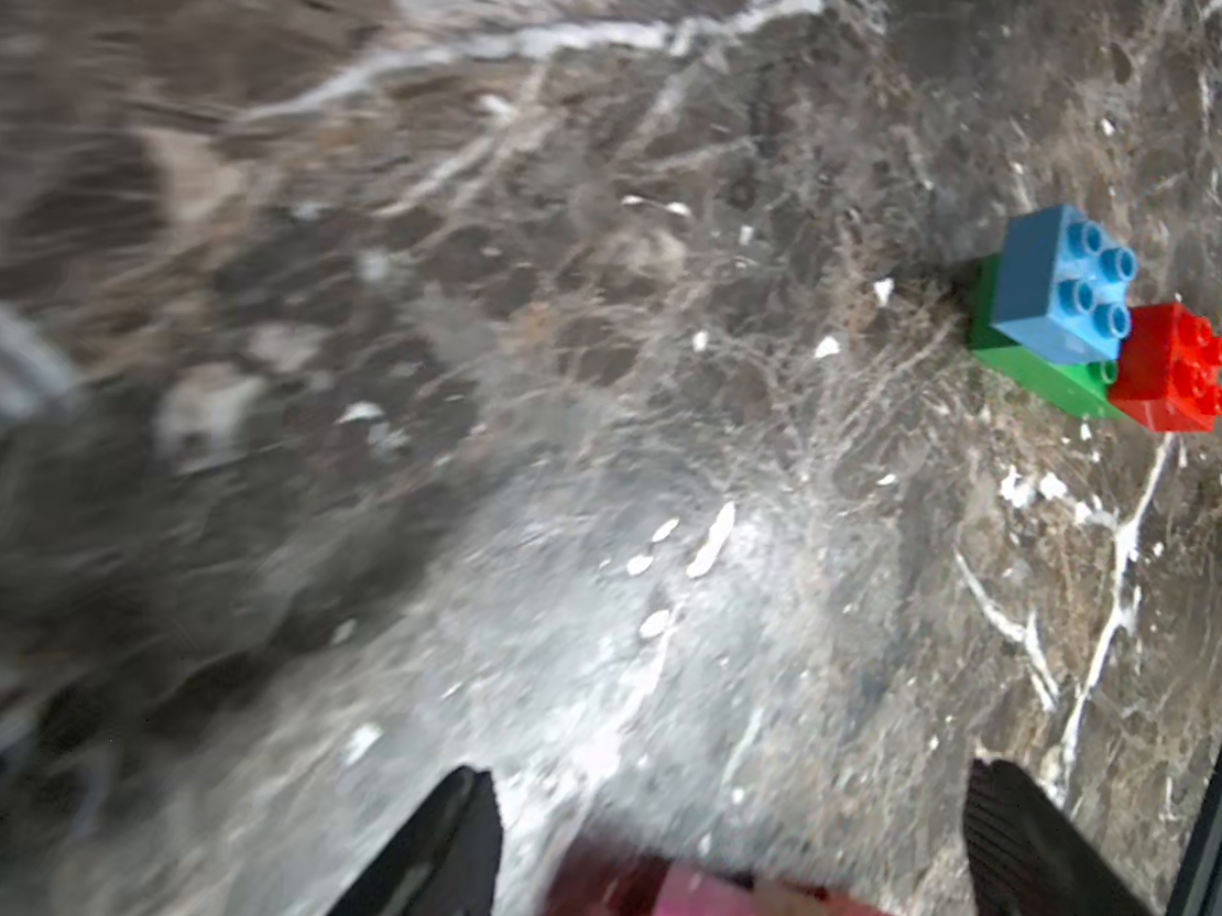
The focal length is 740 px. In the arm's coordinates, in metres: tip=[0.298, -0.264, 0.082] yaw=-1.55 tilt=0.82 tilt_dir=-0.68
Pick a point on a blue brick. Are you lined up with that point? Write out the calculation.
Blue brick: pixel (1066, 273)
Going straight down, the gripper lands at: (536, 682)
Error right in the picture ≈ 0.132 m
Error up in the picture ≈ 0.088 m
Picture right, in the arm's axes = (cos(yaw), sin(yaw)) = (cos(-1.55), sin(-1.55)) = (0.021, -1.000)
Picture up, in the arm's axes = (-sin(yaw), cos(yaw)) = (1.000, 0.021)
Move = error right × picture right + error up × picture up = 0.132 × (0.021, -1.000) + 0.088 × (1.000, 0.021) = (0.091, -0.130) m
Target = tip + move = (0.298, -0.264) + (0.091, -0.130) = (0.389, -0.394) m
Distance to move = √(0.091² + (-0.130)²) = 0.159 m
Lined up (within 0.02 m)? 0.159 ≥ 0.02, so no
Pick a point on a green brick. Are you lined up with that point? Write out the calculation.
Green brick: pixel (1073, 388)
Going straight down, the gripper lands at: (536, 682)
Error right in the picture ≈ 0.173 m
Error up in the picture ≈ 0.064 m
Picture right, in the arm's axes = (cos(yaw), sin(yaw)) = (cos(-1.55), sin(-1.55)) = (0.021, -1.000)
Picture up, in the arm's axes = (-sin(yaw), cos(yaw)) = (1.000, 0.021)
Move = error right × picture right + error up × picture up = 0.173 × (0.021, -1.000) + 0.064 × (1.000, 0.021) = (0.068, -0.172) m
Target = tip + move = (0.298, -0.264) + (0.068, -0.172) = (0.366, -0.436) m
Distance to move = √(0.068² + (-0.172)²) = 0.185 m
Lined up (within 0.02 m)? 0.185 ≥ 0.02, so no
